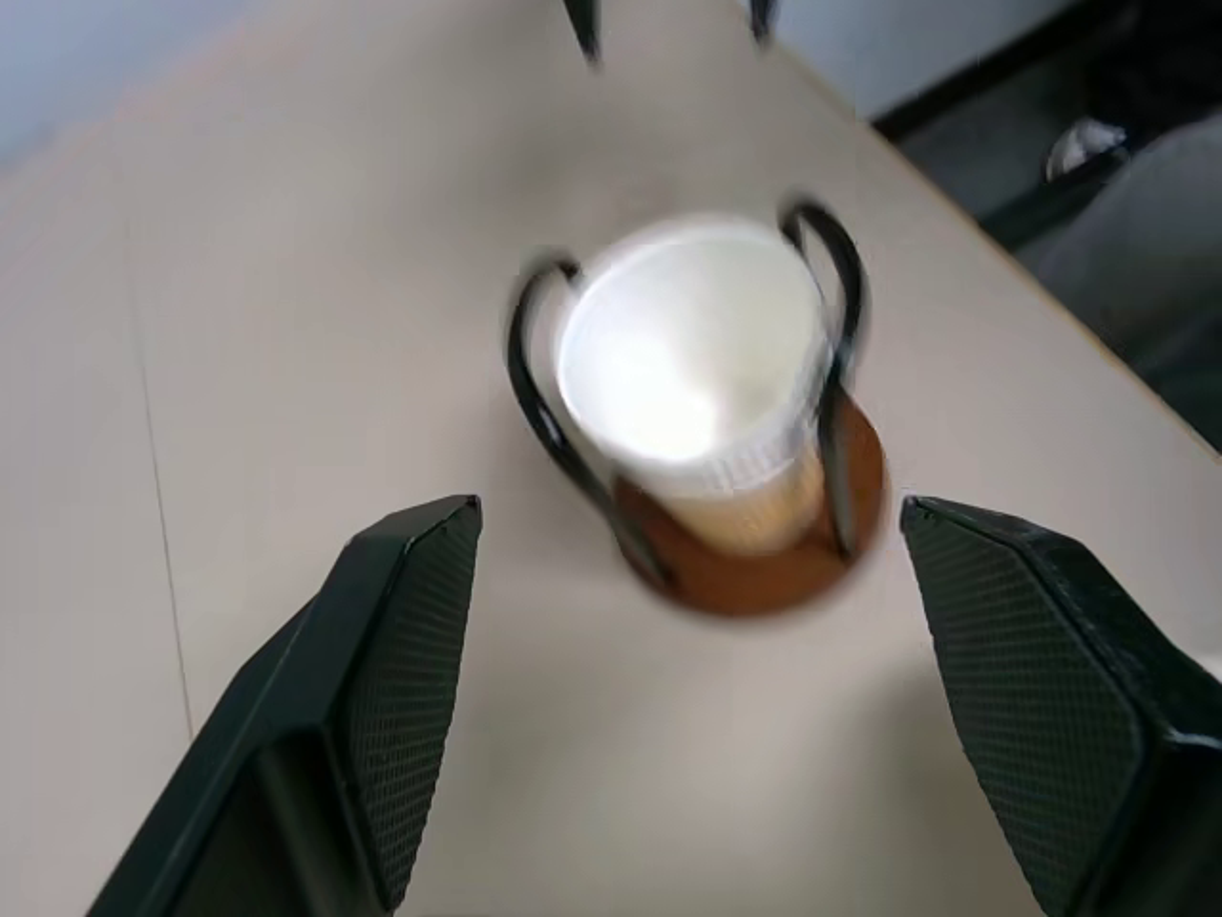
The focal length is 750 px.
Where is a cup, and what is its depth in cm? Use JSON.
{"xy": [701, 354], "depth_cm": 23.9}
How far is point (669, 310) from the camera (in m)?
0.230
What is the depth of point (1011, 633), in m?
0.077
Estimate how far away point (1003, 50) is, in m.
0.956
